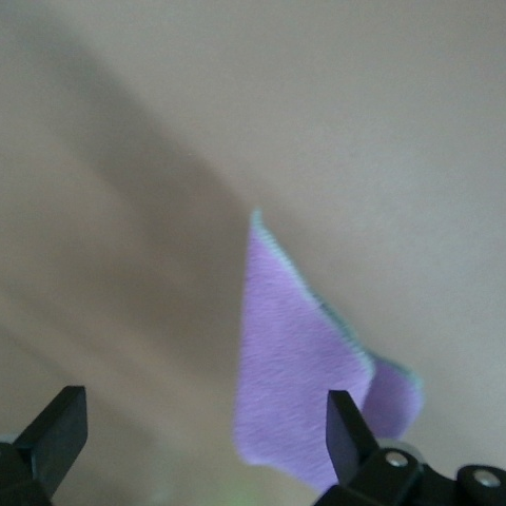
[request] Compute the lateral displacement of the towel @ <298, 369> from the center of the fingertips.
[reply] 1.9 inches to the right
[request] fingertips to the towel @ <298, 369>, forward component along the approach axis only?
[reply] 2.8 inches
